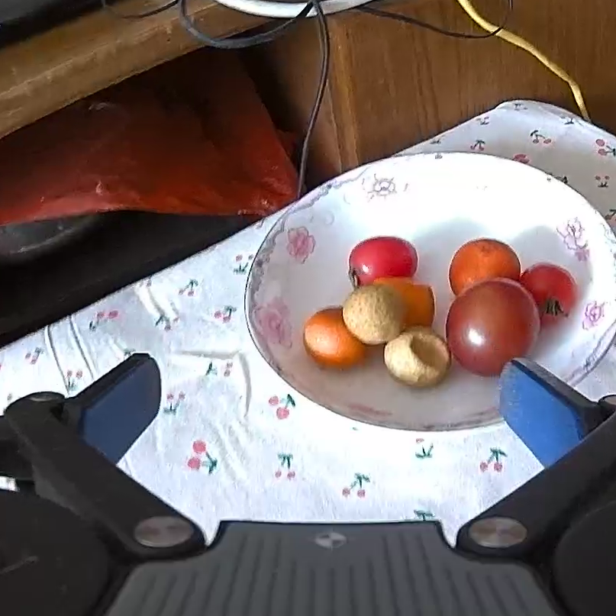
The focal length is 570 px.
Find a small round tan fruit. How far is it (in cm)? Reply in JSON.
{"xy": [416, 356], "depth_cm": 22.7}
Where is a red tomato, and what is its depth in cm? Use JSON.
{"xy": [378, 256], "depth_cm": 27.2}
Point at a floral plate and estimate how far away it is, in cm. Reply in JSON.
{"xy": [441, 201], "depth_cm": 31.8}
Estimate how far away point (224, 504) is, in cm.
21.5
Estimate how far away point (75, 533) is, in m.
0.055
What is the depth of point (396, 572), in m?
0.053
